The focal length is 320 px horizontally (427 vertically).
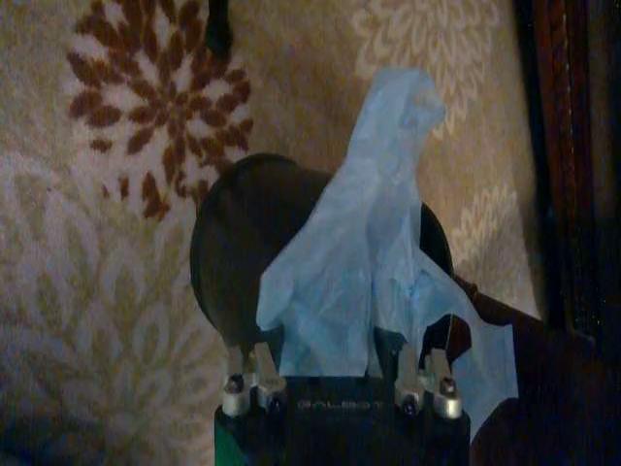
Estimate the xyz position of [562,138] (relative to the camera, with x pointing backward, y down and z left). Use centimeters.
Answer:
(-74.6, -17.6, -58.8)

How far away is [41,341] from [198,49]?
0.320 meters

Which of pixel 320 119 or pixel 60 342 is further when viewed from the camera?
pixel 320 119

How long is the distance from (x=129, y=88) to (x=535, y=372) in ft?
2.440

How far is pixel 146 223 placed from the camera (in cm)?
40.2

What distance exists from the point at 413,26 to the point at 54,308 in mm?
647

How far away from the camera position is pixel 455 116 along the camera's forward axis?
2.299 feet

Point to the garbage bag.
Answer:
(359,263)

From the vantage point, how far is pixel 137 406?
430mm

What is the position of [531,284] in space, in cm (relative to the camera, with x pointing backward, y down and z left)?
(-104.3, 11.9, -71.8)

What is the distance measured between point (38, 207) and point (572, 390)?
81.7 centimetres

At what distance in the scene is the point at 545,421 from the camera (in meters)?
0.549

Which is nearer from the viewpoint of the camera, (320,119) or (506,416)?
(320,119)

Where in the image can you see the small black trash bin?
(238,244)

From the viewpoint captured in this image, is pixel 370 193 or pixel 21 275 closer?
pixel 370 193

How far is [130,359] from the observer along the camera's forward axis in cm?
41.6

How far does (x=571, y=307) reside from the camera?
101.7 centimetres

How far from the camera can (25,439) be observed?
14.41 inches

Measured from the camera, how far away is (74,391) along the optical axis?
0.385 meters
